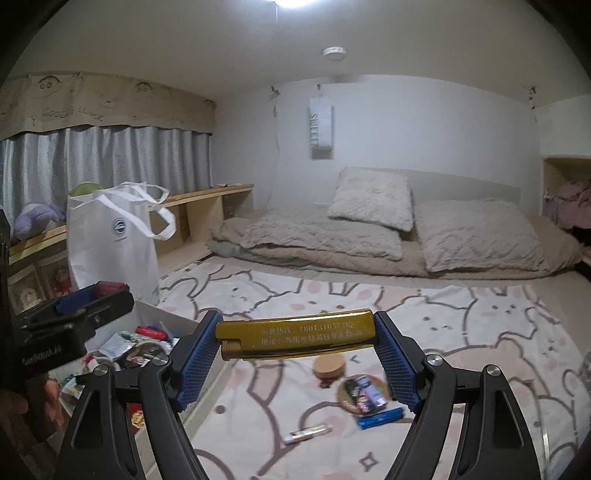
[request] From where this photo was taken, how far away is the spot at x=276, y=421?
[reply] It's 303 millimeters away.
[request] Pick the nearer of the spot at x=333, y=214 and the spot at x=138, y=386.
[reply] The spot at x=138, y=386 is closer to the camera.
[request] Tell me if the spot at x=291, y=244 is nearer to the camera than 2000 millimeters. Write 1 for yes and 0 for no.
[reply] 1
